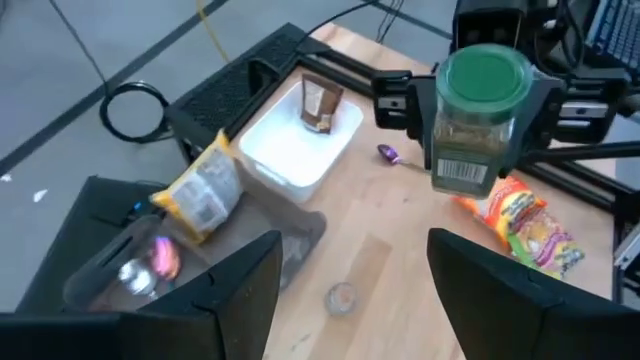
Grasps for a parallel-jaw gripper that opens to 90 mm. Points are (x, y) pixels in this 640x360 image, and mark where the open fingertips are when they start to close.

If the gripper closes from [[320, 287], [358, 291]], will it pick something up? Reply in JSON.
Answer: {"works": true}

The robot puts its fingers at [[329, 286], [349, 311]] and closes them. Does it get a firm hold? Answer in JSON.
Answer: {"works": true}

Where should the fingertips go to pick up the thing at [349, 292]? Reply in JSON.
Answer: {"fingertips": [[325, 285], [351, 314]]}

